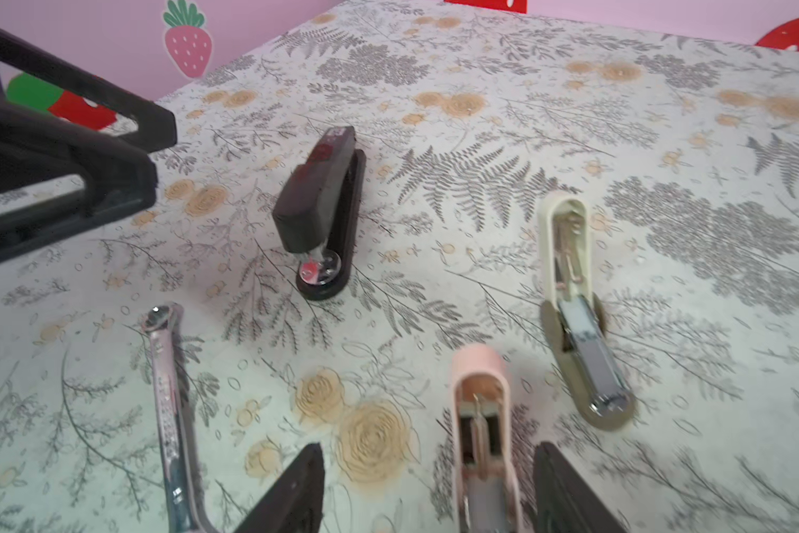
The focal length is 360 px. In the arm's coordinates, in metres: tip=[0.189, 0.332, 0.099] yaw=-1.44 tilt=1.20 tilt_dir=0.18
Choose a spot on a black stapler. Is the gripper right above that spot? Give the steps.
Black stapler: pixel (320, 196)
Going straight down, the gripper lands at: (448, 521)
Gap right in the picture ≈ -0.067 m
Gap up in the picture ≈ 0.147 m
Picture right, in the arm's axes = (cos(yaw), sin(yaw)) = (cos(-1.44), sin(-1.44)) = (0.130, -0.991)
Picture up, in the arm's axes = (-sin(yaw), cos(yaw)) = (0.991, 0.130)
Move = gap right × picture right + gap up × picture up = -0.067 × (0.130, -0.991) + 0.147 × (0.991, 0.130) = (0.137, 0.086) m
Target = tip + move = (0.189, 0.332) + (0.137, 0.086) = (0.326, 0.418) m
Distance to move = √(0.137² + 0.086²) = 0.162 m
Lined up (within 0.02 m)? 0.162 ≥ 0.02, so no
